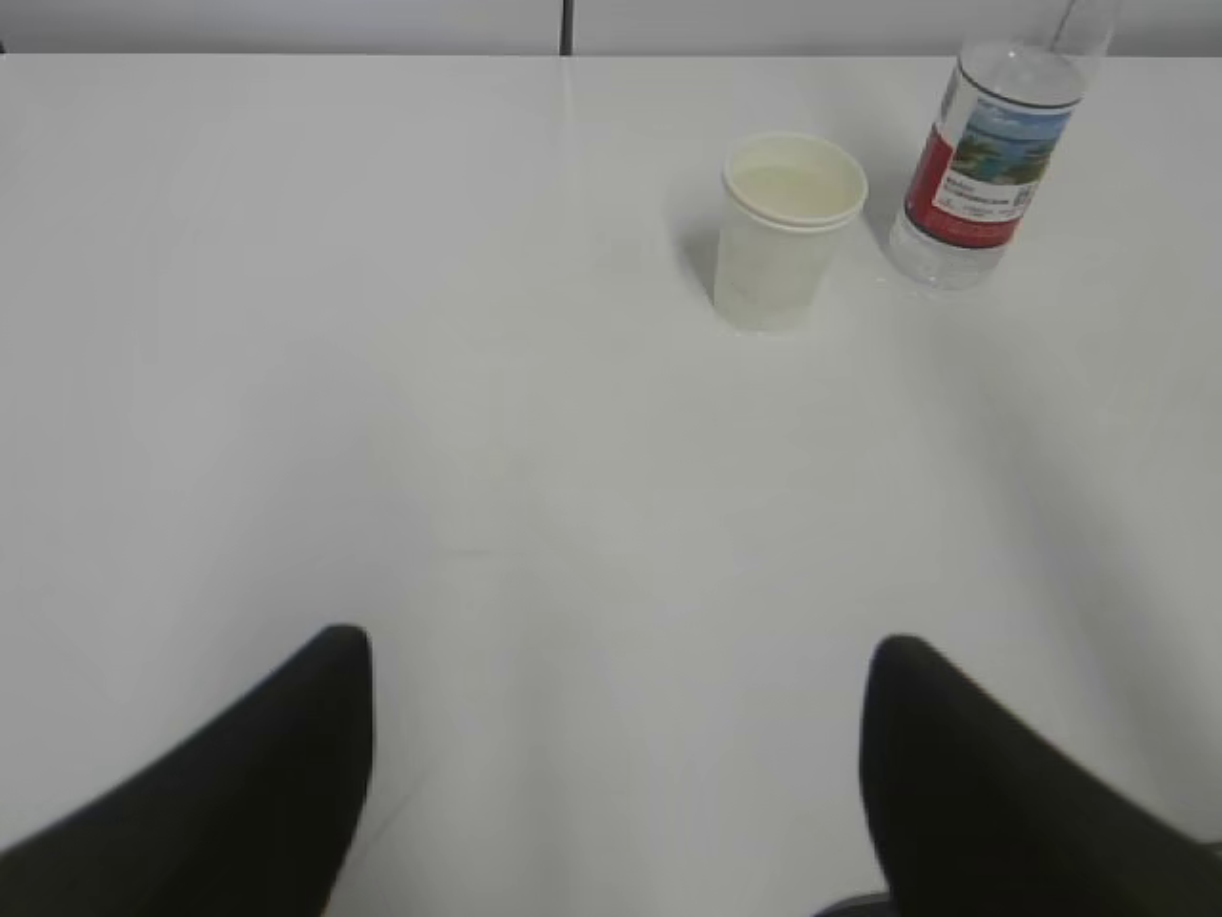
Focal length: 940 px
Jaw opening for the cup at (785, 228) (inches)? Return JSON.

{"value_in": 2.3}

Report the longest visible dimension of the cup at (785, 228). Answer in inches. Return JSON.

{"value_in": 4.0}

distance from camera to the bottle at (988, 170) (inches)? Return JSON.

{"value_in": 18.8}

